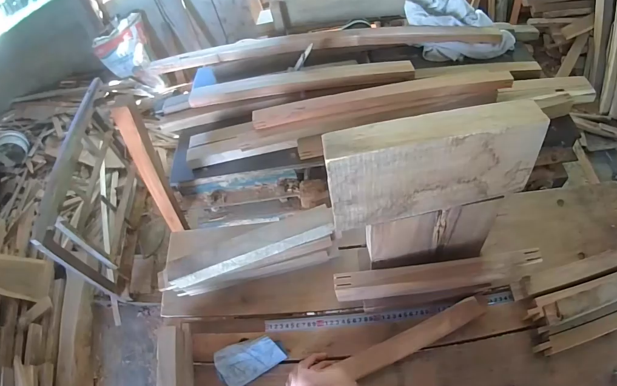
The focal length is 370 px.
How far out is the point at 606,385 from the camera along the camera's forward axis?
437 millimetres

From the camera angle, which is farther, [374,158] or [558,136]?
[558,136]

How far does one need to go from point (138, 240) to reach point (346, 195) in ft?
5.501

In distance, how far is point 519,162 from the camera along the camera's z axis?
1.319 feet

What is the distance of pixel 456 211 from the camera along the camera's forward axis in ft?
1.572

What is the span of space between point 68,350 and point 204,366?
1484mm

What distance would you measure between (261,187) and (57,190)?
835mm

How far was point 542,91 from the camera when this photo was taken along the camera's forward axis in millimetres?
863

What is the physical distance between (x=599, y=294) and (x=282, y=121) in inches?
30.07

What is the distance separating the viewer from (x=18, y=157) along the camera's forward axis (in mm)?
2383

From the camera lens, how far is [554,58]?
6.697 ft

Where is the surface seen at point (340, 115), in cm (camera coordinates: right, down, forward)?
(7.5, -18.7, 88.3)

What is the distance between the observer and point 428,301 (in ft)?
1.912

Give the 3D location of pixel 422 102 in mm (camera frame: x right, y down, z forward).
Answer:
(273, -220, 853)

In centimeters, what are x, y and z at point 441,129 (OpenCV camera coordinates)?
(13.8, -6.7, 36.7)

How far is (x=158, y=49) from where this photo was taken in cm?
238.9

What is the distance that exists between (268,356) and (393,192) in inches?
13.84

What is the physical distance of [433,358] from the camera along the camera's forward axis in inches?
21.43

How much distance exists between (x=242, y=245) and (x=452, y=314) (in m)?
0.356
